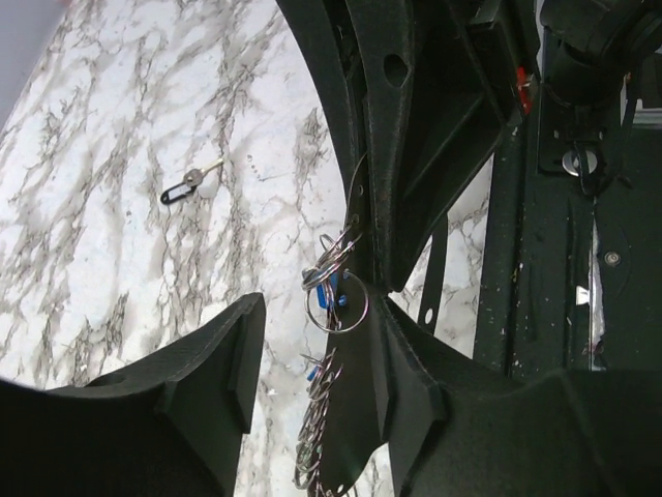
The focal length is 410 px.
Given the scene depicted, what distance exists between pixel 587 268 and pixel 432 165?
0.28 metres

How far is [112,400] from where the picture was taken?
4.9 centimetres

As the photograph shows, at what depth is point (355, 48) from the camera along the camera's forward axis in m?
0.13

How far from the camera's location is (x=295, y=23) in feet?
0.44

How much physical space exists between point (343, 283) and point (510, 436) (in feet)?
0.35

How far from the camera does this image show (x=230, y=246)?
0.45 meters

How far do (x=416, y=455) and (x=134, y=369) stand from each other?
57 mm

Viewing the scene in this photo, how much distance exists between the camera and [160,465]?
0.07 metres

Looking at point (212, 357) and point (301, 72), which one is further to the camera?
point (301, 72)

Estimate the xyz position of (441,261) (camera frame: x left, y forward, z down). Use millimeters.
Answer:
(-53, 200, 4)

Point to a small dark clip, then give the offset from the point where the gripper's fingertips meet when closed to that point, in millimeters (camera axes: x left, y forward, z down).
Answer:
(185, 187), offset (174, 341, -98)

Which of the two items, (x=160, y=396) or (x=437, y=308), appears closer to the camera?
(x=160, y=396)

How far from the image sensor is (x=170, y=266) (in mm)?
459

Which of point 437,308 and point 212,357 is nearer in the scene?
point 212,357

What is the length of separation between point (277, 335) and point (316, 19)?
0.32 metres

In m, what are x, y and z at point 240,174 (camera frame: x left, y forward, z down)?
(0.111, 0.479, -0.093)

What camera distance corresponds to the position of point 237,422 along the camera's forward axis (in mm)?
111

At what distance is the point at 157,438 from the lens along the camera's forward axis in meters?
0.06
